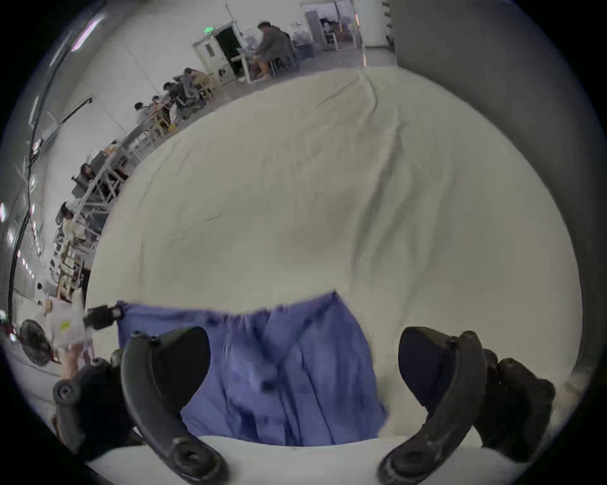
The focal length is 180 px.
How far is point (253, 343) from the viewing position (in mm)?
204

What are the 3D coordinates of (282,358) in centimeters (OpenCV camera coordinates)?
(-2.5, 14.0, 18.8)

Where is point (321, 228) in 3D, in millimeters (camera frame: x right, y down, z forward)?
(26, -20, 256)

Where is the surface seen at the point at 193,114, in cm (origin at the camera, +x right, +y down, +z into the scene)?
(-263.6, -307.5, 304.3)

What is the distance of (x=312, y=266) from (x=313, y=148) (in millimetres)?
250

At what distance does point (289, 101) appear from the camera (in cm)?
50.5

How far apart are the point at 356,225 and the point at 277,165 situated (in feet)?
0.69

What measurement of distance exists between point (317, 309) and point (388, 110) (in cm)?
50.2

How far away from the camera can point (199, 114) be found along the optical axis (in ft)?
9.14

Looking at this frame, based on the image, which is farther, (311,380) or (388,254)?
(388,254)

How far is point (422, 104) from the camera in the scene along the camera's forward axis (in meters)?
0.34

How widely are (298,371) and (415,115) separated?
584 mm

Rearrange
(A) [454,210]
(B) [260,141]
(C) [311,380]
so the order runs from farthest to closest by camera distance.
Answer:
(B) [260,141]
(A) [454,210]
(C) [311,380]

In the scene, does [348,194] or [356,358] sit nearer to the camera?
[356,358]

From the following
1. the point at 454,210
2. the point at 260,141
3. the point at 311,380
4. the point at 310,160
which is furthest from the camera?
the point at 260,141

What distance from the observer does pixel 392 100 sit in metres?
0.38

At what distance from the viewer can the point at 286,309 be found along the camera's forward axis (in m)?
0.21

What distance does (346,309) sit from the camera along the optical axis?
20.0cm

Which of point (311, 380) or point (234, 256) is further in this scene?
point (234, 256)

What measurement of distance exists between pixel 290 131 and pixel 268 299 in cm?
39.2

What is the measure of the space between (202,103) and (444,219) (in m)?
5.10

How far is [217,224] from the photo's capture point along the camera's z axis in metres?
0.32

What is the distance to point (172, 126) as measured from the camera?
2.98 metres
